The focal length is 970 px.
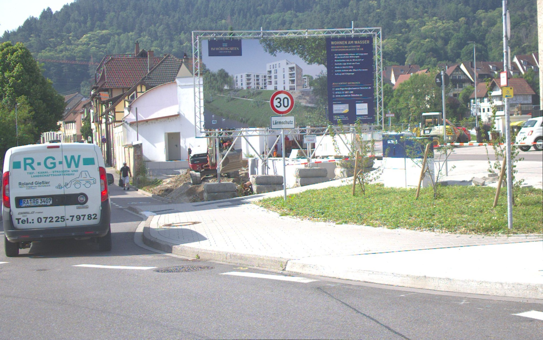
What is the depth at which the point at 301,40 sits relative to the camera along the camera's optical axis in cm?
3338

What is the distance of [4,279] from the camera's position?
40.5 feet

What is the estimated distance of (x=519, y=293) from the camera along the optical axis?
9.45 meters

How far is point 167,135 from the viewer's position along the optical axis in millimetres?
71051

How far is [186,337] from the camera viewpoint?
7.90 metres

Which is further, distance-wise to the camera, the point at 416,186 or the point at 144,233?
the point at 416,186

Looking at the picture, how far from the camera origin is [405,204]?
1840 cm

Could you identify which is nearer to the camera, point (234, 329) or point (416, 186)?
point (234, 329)

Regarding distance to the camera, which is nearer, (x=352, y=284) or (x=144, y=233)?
(x=352, y=284)

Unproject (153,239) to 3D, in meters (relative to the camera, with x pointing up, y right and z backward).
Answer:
(-1.30, -2.07, -17.26)

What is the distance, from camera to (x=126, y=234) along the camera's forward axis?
19.1 meters

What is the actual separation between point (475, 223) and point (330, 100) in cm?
1959

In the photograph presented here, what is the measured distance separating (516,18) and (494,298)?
5.47 metres

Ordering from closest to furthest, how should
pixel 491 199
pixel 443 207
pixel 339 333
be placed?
1. pixel 339 333
2. pixel 443 207
3. pixel 491 199

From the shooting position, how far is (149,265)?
13.4m

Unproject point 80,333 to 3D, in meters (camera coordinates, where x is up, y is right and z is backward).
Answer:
(-1.39, -1.59, -8.13)

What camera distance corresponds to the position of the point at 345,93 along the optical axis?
3370 centimetres

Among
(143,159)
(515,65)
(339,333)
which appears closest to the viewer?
(339,333)

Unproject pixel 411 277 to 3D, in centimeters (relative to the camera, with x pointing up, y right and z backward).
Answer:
(-119, 153, -1043)

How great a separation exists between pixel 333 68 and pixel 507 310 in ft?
82.3

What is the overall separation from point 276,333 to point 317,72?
84.7 ft

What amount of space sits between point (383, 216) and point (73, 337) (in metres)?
8.81

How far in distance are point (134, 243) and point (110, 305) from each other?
749 centimetres
